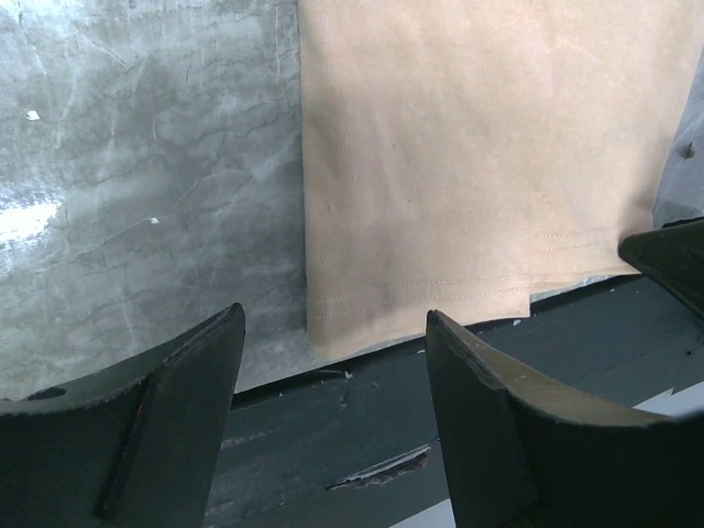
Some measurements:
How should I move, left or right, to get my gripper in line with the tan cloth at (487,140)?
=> Right.
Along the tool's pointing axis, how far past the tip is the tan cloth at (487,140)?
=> 85 millimeters.
